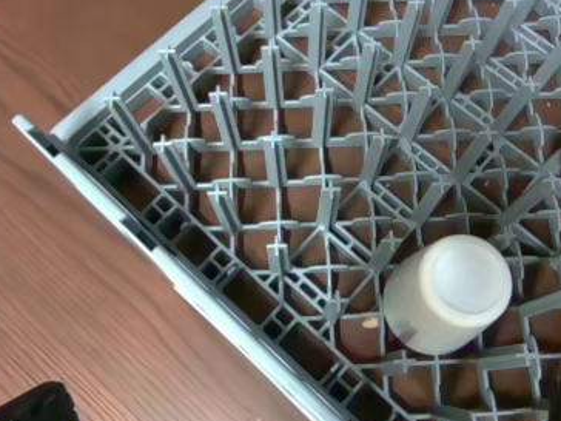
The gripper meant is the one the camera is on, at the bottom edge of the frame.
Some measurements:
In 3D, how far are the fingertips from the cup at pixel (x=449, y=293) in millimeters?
217 millimeters
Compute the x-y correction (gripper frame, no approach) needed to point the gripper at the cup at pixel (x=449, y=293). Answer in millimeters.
right by 85 millimeters, down by 92 millimeters
